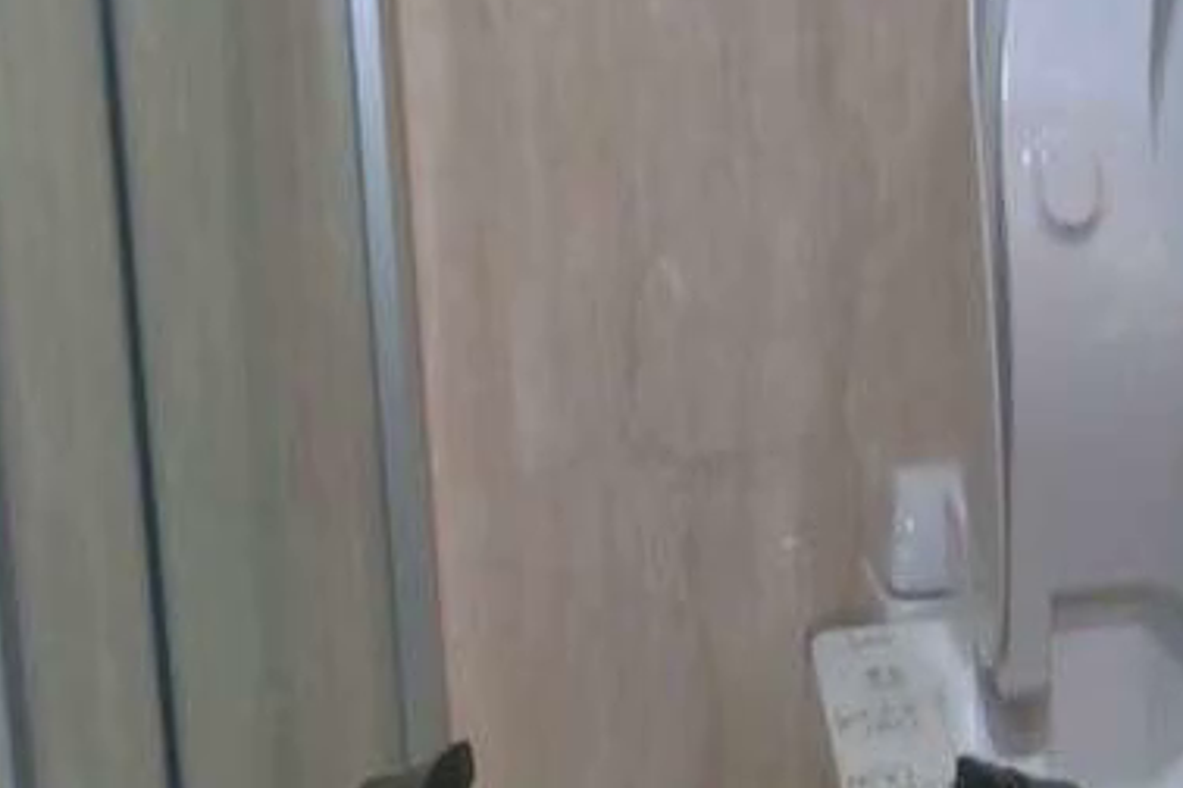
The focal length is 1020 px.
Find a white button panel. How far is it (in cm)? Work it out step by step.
Pixel: (890, 773)
Edges: (835, 770), (955, 751)
Span in the image = √((955 - 835)² + (770 - 751)²) = 121 px
Actual span ≈ 6.3 cm
Distance from the camera = focal length · actual span / span in the image = 1020 · 6.3 / 121 = 53.1 cm
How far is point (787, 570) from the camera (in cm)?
87.0
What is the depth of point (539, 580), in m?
0.877
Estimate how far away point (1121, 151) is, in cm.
51.5
